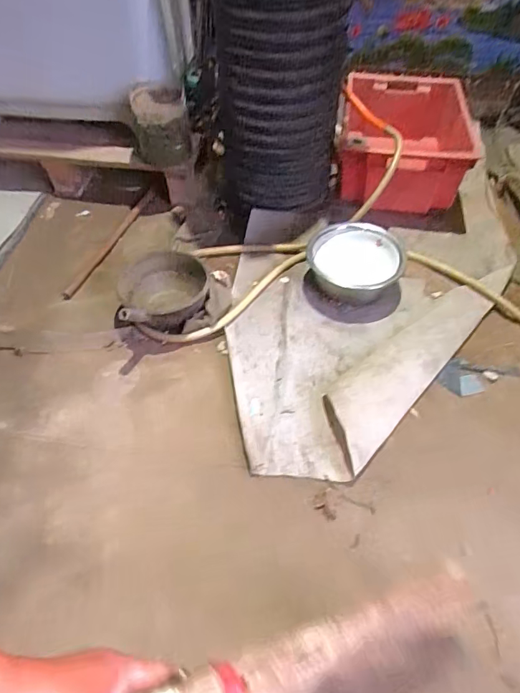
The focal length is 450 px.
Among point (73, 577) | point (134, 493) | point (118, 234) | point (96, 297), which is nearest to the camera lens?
point (73, 577)

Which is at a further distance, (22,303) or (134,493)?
(22,303)

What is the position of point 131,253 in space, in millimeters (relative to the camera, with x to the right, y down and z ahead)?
(-356, -258, 1239)

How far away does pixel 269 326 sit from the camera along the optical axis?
1.104 meters

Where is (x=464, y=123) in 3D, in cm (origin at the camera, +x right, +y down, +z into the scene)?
(65.4, -71.6, 143.7)

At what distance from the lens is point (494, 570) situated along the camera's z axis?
0.767m

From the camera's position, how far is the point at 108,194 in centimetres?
145.9

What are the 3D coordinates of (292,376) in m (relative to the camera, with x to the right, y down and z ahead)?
(0.074, 0.069, 1.020)

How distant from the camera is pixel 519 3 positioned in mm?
1169

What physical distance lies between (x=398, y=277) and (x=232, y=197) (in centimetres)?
55.0

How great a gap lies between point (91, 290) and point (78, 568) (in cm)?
66.7

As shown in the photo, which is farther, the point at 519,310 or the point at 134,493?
the point at 519,310

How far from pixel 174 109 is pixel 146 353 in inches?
25.26

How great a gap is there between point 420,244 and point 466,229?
0.491ft

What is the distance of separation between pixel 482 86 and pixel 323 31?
26.89 inches

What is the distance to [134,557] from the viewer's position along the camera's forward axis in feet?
2.604

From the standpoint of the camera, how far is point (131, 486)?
0.884m

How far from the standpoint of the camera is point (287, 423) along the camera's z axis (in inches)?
37.45

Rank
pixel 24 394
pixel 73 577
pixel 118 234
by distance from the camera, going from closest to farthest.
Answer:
pixel 73 577 < pixel 24 394 < pixel 118 234

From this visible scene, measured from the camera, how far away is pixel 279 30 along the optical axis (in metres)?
0.915

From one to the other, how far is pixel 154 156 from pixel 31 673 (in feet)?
4.107

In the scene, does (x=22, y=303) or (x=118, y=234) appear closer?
(x=22, y=303)

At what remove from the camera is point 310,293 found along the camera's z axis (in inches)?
45.78
